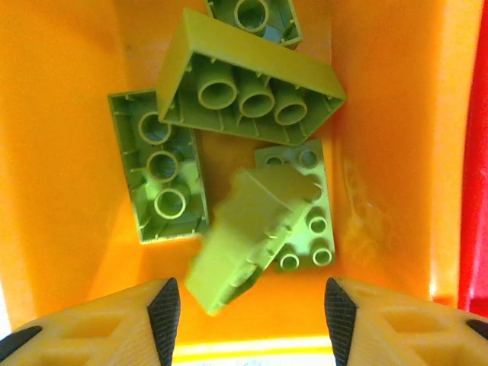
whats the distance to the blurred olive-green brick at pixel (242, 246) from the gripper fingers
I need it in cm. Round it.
2

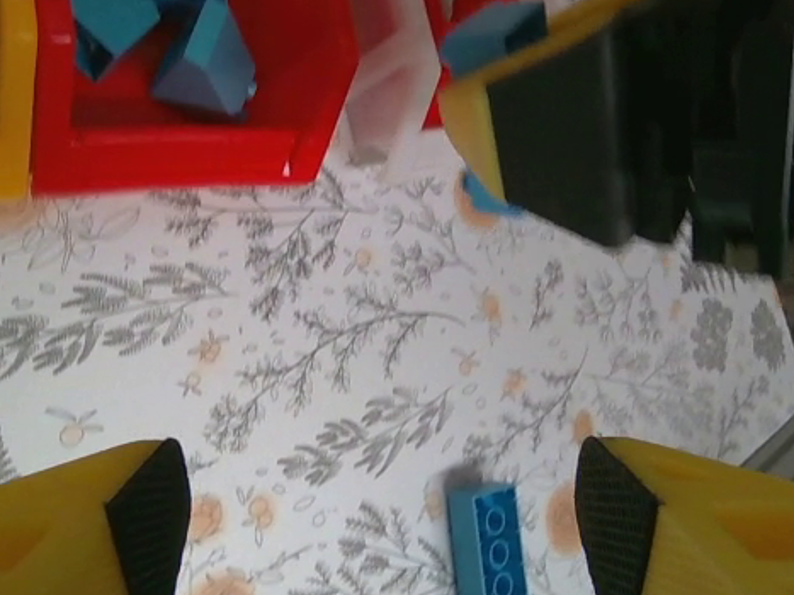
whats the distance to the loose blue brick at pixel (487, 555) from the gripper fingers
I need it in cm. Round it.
28

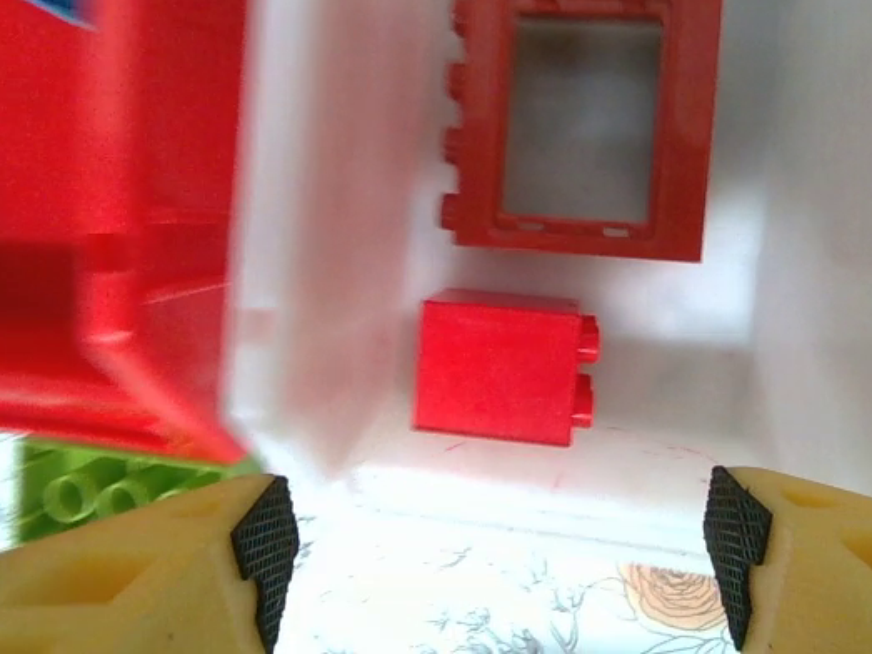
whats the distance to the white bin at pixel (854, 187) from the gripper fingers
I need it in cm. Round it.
9

